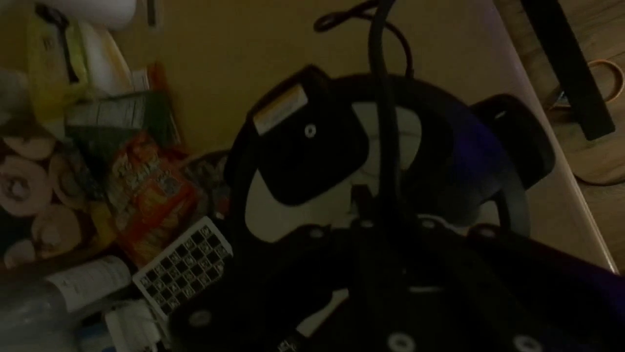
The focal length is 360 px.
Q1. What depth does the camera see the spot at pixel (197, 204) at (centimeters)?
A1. roughly 59 centimeters

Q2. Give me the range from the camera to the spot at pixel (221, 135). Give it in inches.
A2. roughly 24 inches

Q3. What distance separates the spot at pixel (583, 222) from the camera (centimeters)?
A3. roughly 48 centimeters

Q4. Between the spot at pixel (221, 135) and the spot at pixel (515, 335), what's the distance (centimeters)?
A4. roughly 59 centimeters

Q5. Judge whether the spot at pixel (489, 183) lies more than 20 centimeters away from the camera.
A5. yes

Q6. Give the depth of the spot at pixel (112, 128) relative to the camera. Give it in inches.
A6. roughly 25 inches

